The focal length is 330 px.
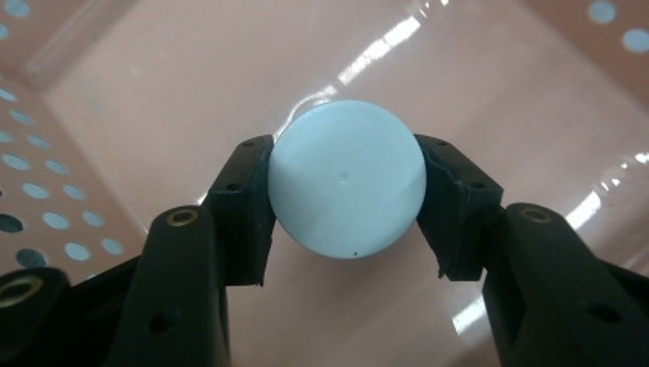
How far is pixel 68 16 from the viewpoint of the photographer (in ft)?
0.526

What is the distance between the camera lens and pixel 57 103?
0.542 ft

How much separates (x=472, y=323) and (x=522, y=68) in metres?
0.103

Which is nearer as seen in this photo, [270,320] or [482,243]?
[482,243]

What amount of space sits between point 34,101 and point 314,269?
0.158 meters

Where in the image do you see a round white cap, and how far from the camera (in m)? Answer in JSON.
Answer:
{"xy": [346, 179], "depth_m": 0.092}

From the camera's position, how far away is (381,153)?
0.302 ft

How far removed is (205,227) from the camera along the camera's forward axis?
0.073 meters

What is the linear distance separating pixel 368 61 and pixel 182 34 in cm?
9.1

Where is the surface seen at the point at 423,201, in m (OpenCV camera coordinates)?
(0.030, 0.005, 0.099)

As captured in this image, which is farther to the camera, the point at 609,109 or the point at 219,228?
the point at 609,109

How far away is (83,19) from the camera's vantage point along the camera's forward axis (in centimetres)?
16.3

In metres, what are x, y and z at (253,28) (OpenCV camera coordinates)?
(-0.033, -0.072, 0.154)

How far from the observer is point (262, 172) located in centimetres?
9.2

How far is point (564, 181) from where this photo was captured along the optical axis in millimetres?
126

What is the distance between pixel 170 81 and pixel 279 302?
0.114m

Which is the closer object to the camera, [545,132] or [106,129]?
[545,132]

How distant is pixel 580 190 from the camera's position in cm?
12.5
